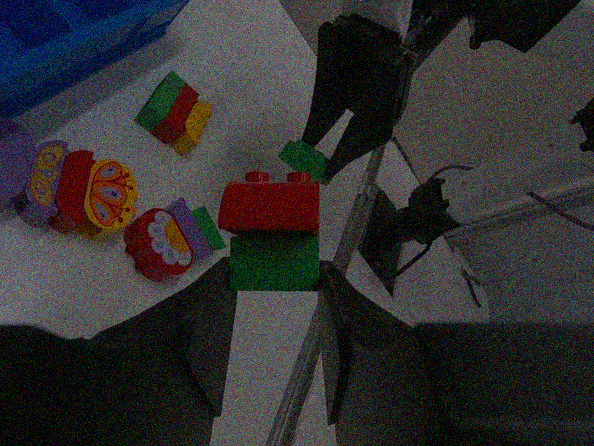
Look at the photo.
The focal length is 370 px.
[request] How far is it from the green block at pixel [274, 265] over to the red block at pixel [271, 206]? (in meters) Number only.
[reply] 0.024
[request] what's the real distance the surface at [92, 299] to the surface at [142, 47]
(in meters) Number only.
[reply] 0.287
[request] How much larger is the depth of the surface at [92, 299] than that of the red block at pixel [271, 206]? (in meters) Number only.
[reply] 0.178
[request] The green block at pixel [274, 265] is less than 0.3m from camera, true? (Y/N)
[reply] Y.
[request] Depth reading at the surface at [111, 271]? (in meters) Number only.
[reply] 0.310
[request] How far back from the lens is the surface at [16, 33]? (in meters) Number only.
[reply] 0.304
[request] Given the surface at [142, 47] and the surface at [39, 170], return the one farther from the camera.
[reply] surface at [142, 47]
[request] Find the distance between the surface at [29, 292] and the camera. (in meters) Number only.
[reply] 0.262
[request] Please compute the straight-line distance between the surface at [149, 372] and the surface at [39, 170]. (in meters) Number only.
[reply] 0.265
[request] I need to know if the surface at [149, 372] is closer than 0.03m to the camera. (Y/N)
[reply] N.
